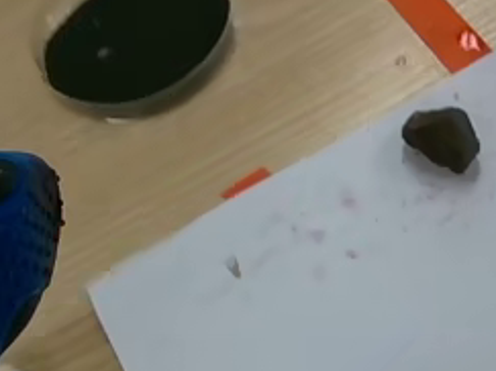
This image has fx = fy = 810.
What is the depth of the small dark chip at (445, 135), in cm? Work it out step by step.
Actual size ≈ 2.7 cm
Edge pixels: (415, 115), (476, 155)
Apparent size = √((476 − 415)² + (155 − 115)²) = 73 px
Distance from the camera = focal length × actual size ÷ apparent size = 810 × 2.7 ÷ 73 = 30.0 cm
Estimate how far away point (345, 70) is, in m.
0.328
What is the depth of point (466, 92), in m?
0.315
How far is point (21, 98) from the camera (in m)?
0.343
